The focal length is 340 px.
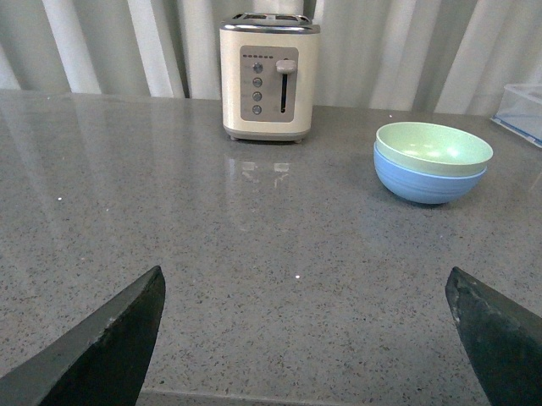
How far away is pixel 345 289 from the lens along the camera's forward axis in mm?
297

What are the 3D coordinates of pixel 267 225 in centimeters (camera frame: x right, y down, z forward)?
(-0.4, 1.9, 37.5)

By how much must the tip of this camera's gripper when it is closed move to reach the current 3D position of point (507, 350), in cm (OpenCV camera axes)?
(4.6, 1.2, -2.4)

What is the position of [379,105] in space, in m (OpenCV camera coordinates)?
(0.251, -0.237, 0.776)

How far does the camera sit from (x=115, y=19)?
73.9 centimetres

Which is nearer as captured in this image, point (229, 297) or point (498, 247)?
point (229, 297)

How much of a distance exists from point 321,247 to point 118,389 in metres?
0.282

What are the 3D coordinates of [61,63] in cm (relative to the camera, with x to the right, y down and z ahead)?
(-49.3, -34.0, 78.8)

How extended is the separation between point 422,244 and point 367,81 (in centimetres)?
52.3

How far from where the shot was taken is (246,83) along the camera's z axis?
0.505 m

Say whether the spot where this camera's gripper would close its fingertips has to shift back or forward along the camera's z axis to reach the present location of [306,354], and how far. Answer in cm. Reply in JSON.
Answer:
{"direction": "forward", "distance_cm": 13.9}

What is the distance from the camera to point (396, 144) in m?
0.466

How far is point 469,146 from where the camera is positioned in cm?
42.8

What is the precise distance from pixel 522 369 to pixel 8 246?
1.321 ft

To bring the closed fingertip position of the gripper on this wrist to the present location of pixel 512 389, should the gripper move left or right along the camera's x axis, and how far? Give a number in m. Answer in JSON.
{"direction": "right", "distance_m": 0.047}

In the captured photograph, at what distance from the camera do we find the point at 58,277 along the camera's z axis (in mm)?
296

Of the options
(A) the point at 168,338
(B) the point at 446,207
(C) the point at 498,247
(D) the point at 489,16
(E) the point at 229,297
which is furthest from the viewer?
(D) the point at 489,16

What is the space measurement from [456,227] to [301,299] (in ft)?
0.714

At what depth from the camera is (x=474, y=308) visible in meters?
0.088

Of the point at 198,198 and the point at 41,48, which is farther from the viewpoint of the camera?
the point at 41,48

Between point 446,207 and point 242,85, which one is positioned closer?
point 446,207

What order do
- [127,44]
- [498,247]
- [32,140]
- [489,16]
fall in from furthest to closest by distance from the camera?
[127,44]
[489,16]
[32,140]
[498,247]

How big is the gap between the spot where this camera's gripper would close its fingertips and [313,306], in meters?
0.189

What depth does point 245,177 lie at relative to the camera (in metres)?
0.470

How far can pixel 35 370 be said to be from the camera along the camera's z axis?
6.1 centimetres

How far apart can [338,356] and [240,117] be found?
0.397m

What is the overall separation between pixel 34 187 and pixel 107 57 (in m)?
0.490
